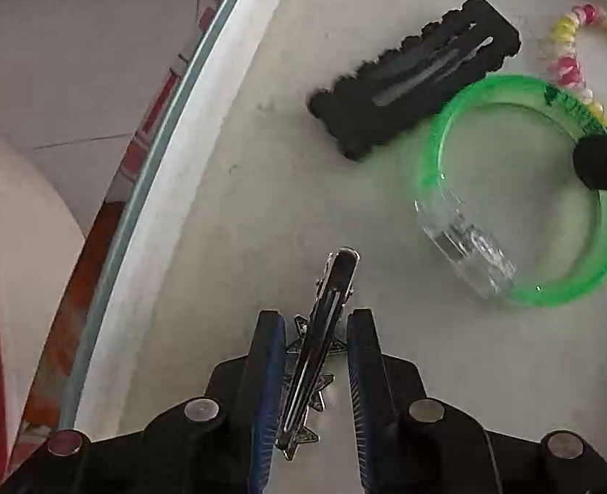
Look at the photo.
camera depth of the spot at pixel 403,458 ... 7.4cm
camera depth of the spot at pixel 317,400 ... 12.9cm
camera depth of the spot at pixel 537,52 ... 14.5cm
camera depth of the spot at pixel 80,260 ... 12.2cm
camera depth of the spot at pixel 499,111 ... 14.1cm
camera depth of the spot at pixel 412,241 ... 13.6cm
